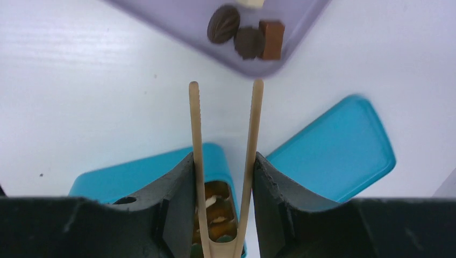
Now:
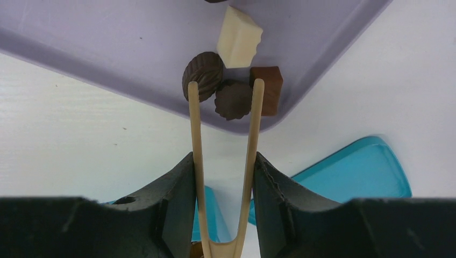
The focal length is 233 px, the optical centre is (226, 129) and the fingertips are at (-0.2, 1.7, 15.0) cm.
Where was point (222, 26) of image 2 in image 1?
out of view
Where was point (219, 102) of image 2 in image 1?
[237, 41]
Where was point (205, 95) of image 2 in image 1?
[228, 35]
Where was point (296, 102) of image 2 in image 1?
[294, 49]
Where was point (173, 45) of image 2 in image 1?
out of view
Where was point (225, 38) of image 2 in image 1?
out of view
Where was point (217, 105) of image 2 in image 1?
[236, 44]
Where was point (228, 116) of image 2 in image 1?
[244, 54]
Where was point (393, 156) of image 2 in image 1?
[376, 118]
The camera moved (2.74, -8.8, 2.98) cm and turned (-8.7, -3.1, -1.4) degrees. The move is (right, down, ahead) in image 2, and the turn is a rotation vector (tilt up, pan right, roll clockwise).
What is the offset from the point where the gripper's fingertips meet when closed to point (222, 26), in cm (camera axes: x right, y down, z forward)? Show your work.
In image 1: out of view, so can't triangulate
Depth: about 14.2 cm
Right of the camera = (x - centre x) * depth / focal length = (222 - 226) * 14.2 / 233 = -0.2 cm
Down from the camera = (y - centre y) * depth / focal length = (26 - 129) * 14.2 / 233 = -6.3 cm
Offset = (right, down, depth) - fingertips = (-0.2, -6.3, 14.2) - (-0.2, 1.7, 15.0) = (0.0, -8.0, -0.8) cm
Between the fingers? no
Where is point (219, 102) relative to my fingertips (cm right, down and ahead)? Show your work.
In image 1: (237, 41)
Lens distortion: small
With the camera's turn undone = (237, 41) rotated by (8.7, 3.1, 1.4) degrees = (254, -2)
Parallax in y = -2 - 102 = -104 px
Pixels from centre = -2 - 129 = -131 px
Depth = (focal length * move down - pixels from centre * move ahead) / parallax = (233 * (-8.8) - (-131) * 2.98) / (-104) = (-2050.4 - (-390.38)) / (-104) = -1660.02 / (-104) = 16.0 cm
Right of the camera = (x - centre x) * depth / focal length = (219 - 226) * 16.0 / 233 = -0.5 cm
Down from the camera = (y - centre y) * depth / focal length = (102 - 129) * 16.0 / 233 = -1.9 cm
Offset = (right, down, depth) - fingertips = (-0.5, -1.9, 16.0) - (-0.2, 1.7, 15.0) = (-0.3, -3.6, 1.0) cm
Between the fingers? no
